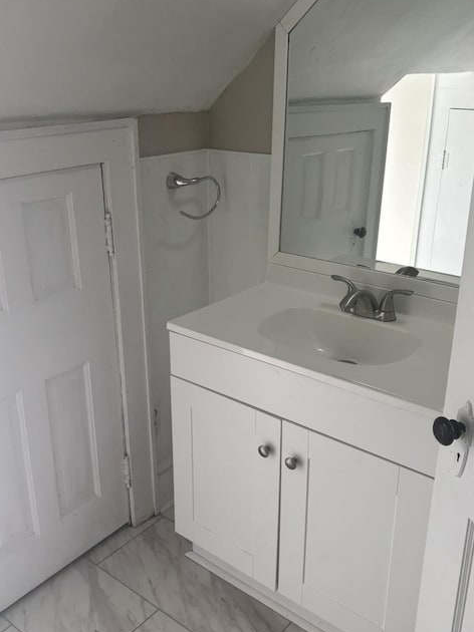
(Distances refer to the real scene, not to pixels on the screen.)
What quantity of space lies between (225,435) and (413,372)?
1.73ft

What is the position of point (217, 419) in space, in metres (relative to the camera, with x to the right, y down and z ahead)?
(-0.05, 0.27, 1.69)

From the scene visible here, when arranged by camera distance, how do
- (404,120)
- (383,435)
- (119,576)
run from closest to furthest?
1. (383,435)
2. (404,120)
3. (119,576)

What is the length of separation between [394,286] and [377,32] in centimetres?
65

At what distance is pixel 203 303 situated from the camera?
226 cm

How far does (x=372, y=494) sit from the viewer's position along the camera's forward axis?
144cm

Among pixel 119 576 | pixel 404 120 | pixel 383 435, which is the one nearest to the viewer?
pixel 383 435

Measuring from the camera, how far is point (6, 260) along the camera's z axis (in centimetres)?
158

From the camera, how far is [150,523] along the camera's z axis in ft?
7.14

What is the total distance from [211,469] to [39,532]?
542mm

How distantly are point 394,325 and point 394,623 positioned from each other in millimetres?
708

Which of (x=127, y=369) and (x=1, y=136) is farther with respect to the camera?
(x=127, y=369)

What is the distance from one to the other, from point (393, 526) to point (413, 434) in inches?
9.3

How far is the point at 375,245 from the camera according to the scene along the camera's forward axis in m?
1.76

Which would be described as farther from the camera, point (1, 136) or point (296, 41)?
point (296, 41)

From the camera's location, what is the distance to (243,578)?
6.21 ft

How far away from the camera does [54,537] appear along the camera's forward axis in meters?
1.89

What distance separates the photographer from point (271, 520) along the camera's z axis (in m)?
1.67

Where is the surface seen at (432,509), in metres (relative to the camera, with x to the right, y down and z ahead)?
(0.36, 0.36, 1.21)

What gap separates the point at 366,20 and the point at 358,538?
4.18 feet

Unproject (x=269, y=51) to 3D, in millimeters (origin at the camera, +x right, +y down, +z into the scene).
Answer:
(92, -751, 1840)

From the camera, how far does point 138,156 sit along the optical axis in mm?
1832

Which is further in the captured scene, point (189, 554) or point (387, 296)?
point (189, 554)
